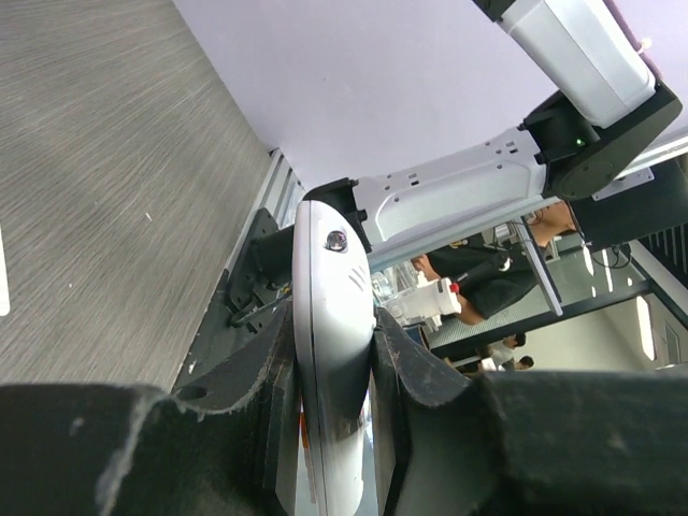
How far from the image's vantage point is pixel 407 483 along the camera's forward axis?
0.07 meters

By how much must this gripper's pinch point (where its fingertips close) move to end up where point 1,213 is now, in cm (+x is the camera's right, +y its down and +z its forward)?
(-20.4, -4.6, 10.2)

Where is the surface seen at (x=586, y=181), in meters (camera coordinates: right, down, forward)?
(0.238, -0.078, 0.413)

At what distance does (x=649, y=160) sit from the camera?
74.3cm

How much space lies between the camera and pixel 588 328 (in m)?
4.64

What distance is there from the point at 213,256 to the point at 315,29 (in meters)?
0.40

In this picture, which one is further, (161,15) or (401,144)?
(401,144)

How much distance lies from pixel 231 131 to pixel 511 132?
0.38m

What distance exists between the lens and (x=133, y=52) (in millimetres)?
446

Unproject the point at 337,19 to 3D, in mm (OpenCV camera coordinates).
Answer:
(-12, -359, 626)

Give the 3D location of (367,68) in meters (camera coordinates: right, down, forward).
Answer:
(0.035, -0.306, 0.669)

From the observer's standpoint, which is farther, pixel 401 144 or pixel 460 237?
pixel 460 237

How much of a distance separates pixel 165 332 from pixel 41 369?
4.09 inches

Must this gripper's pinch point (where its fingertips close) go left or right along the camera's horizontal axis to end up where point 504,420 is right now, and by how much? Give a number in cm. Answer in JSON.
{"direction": "right", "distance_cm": 1.6}

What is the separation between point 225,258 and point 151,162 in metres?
0.12

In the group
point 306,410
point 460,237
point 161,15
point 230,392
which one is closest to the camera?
point 230,392

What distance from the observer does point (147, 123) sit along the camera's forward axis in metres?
0.42

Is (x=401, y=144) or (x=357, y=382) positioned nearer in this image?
(x=357, y=382)

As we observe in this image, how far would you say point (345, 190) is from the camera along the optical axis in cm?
45.4

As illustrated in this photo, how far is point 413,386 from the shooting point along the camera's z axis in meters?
0.07

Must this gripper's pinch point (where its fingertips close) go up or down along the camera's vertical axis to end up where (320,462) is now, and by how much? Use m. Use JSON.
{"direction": "down", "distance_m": 0.035}

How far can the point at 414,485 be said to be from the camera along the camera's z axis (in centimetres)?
6.4

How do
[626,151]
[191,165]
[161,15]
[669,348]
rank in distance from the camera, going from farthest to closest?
1. [669,348]
2. [161,15]
3. [191,165]
4. [626,151]

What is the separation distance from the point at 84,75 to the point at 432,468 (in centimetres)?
43.2

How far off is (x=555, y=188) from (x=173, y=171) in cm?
38.8

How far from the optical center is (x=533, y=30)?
29.1 cm

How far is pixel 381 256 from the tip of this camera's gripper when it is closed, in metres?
0.71
